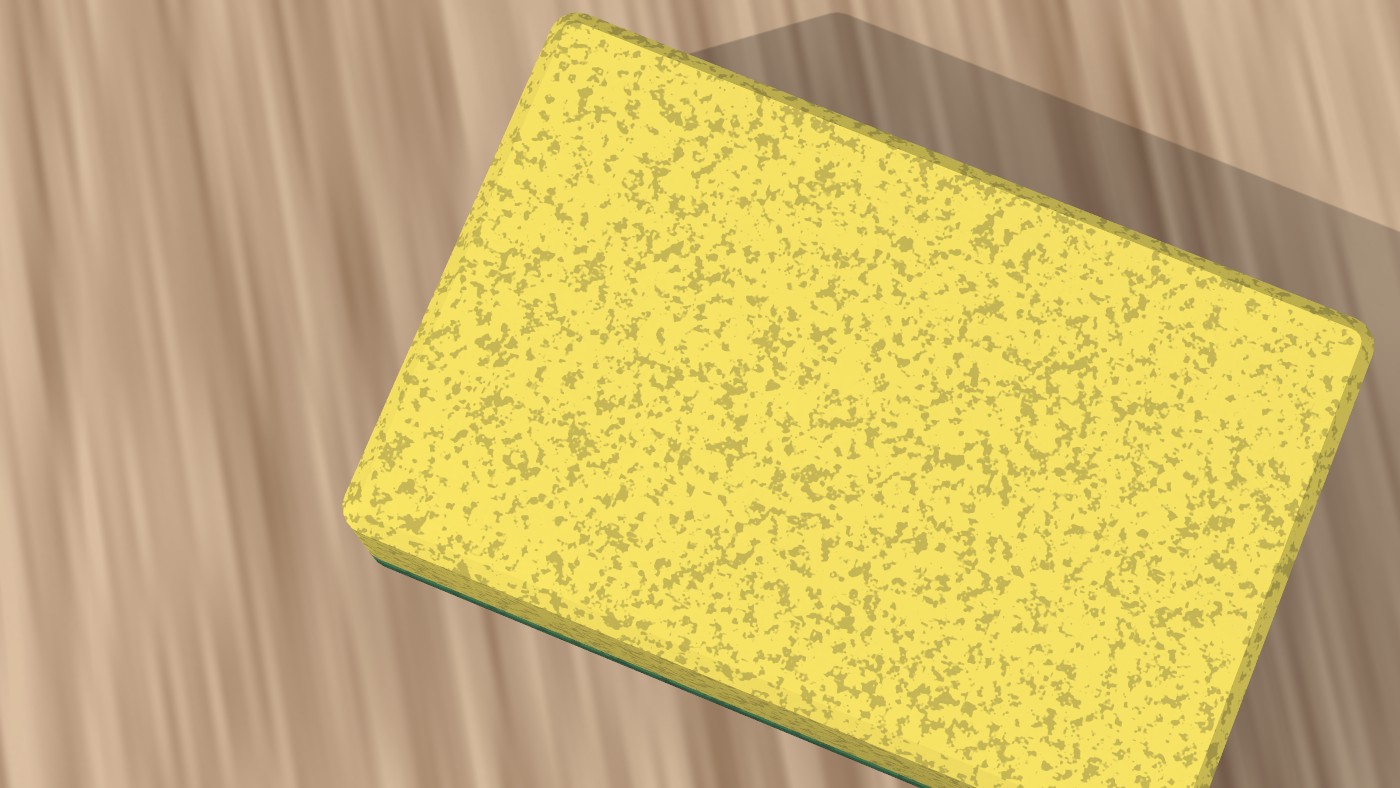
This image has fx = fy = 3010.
The distance from the camera to the sponge at (854, 432) is 36.7cm.
The distance from the camera to the spot at (927, 223) is 37.3cm.
The distance from the camera to the spot at (1220, 533) is 36.5cm.
The distance from the camera to the spot at (979, 436) is 36.7cm.
The distance from the camera to the spot at (599, 576) is 36.4cm.
The distance from the camera to the spot at (1134, 162) is 40.8cm.
